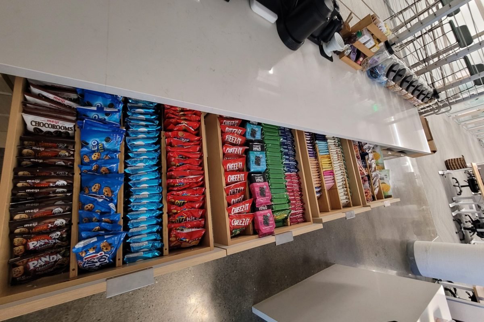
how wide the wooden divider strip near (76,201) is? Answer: 1.0 centimetres.
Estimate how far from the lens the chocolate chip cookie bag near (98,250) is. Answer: 50.7 centimetres.
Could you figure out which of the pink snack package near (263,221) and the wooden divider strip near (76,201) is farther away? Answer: The pink snack package.
